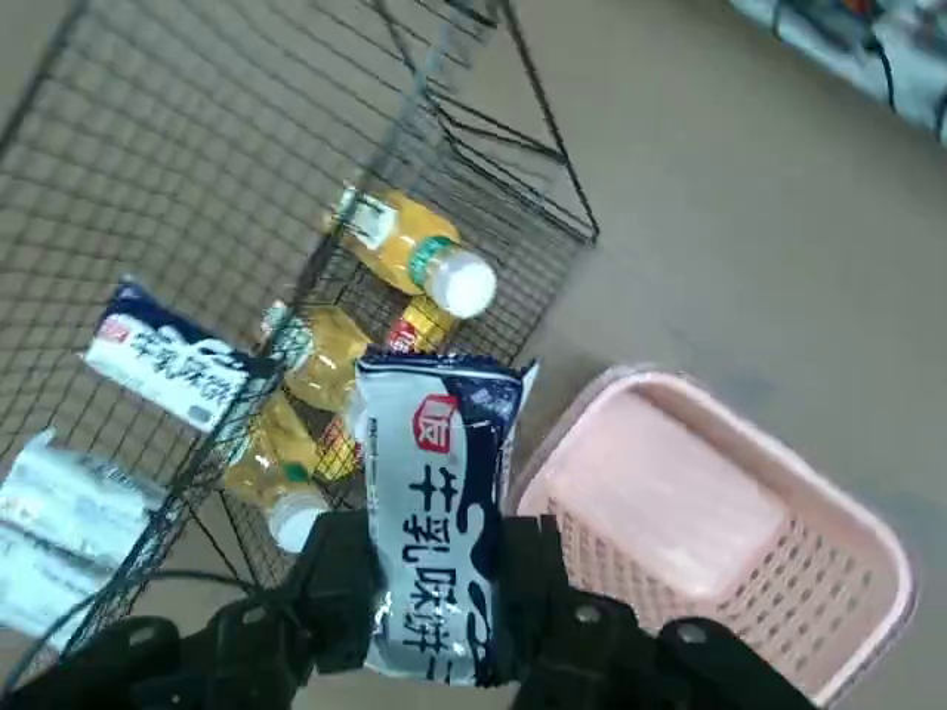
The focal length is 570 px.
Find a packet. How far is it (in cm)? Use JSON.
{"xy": [438, 413], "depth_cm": 11.2}
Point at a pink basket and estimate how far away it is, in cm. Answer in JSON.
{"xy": [688, 514], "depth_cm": 60.3}
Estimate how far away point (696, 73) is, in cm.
58.4
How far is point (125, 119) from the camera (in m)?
0.650
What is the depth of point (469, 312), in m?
0.369
